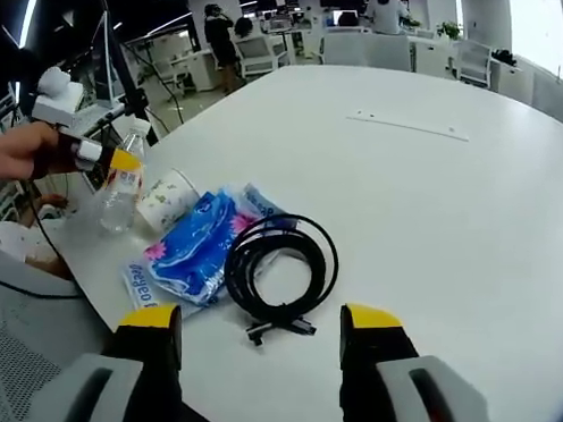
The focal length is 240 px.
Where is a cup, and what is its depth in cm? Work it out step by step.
Location: (173, 195)
Edges: (146, 221), (189, 181)
Span in pixels = sqrt((189 - 146)**2 + (221 - 181)**2) = 59 px
Physical span ~ 8.0 cm
Distance = focal length * physical span / span in pixels = 240 * 8.0 / 59 = 32.5 cm
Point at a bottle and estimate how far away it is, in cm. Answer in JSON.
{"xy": [120, 202], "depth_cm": 29.3}
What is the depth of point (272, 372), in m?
0.168
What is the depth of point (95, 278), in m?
0.287
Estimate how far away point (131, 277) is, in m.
0.246
